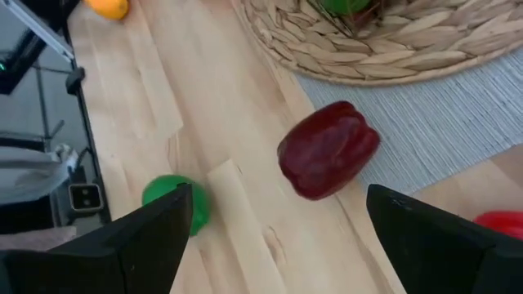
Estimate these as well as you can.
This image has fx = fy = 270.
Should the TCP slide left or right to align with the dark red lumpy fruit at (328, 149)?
Right
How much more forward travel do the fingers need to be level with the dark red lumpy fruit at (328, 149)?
10 cm
